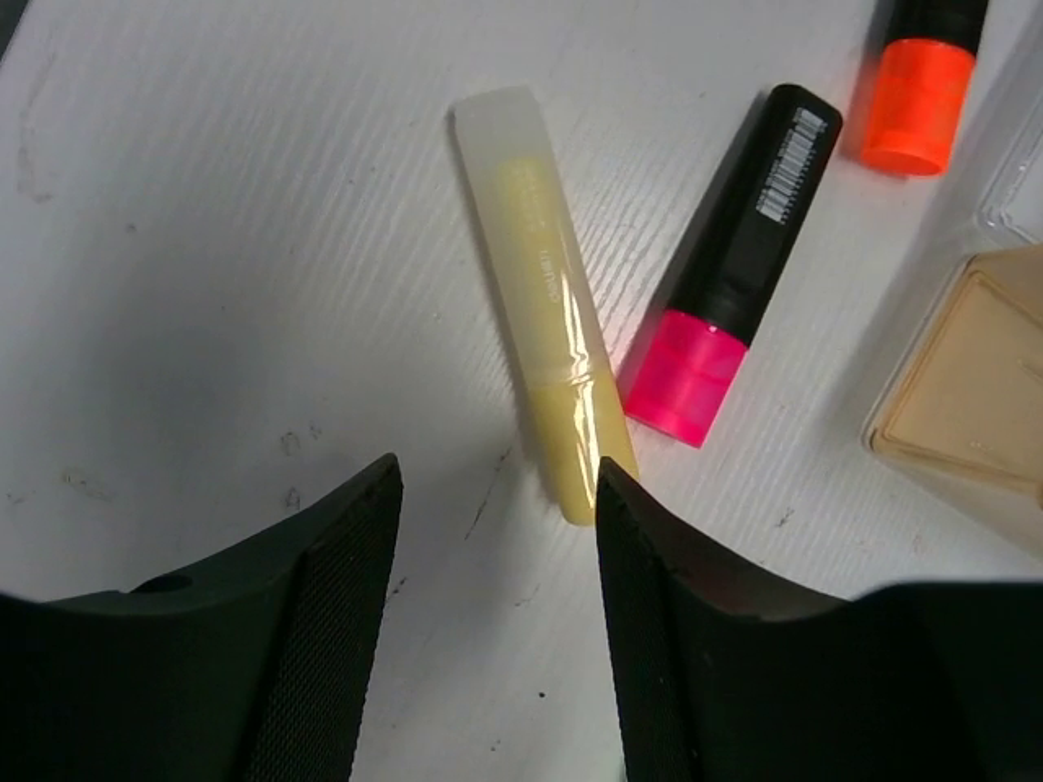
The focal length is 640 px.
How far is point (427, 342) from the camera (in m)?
0.177
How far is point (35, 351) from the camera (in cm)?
16.0
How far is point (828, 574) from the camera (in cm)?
20.8
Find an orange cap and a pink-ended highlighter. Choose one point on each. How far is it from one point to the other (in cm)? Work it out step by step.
Orange cap: pixel (924, 74), depth ~ 17.9 cm
Pink-ended highlighter: pixel (719, 300), depth ~ 17.6 cm
Offset in the image plane ~ 8.8 cm
Depth offset = 17.9 - 17.6 = 0.3 cm
Distance = sqrt(offset in the image plane**2 + depth offset**2) = sqrt(8.8**2 + 0.3**2) = 8.8 cm
